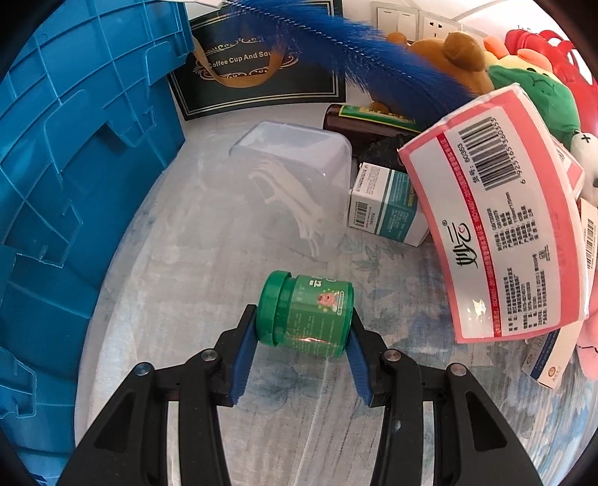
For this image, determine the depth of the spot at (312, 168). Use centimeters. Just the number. 9.0
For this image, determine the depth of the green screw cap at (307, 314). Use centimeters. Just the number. 9.2
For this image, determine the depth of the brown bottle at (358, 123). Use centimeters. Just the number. 16.7
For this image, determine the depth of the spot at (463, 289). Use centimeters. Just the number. 8.7
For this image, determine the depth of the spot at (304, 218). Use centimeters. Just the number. 13.2
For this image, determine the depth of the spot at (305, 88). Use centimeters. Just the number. 26.3
